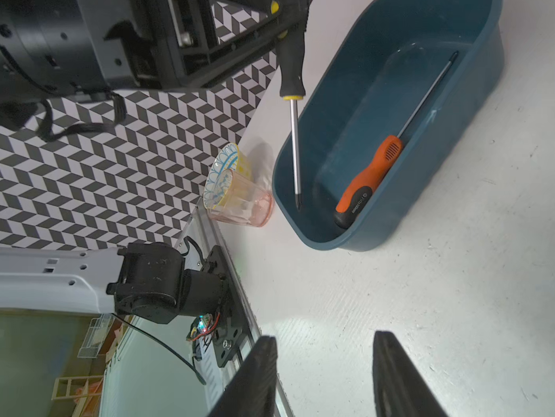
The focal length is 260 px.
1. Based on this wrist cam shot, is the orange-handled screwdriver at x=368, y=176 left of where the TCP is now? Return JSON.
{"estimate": false}
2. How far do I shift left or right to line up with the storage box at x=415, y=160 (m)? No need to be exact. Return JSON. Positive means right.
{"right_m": 0.08}
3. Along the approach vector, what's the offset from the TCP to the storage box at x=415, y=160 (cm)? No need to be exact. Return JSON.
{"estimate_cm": 13}
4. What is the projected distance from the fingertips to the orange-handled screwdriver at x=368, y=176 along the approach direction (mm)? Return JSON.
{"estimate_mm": 181}
